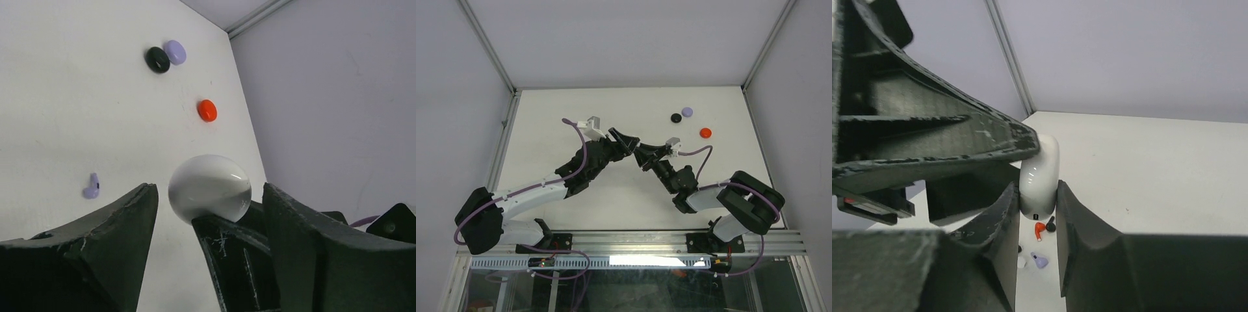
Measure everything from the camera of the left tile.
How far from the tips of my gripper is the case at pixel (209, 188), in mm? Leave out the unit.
13
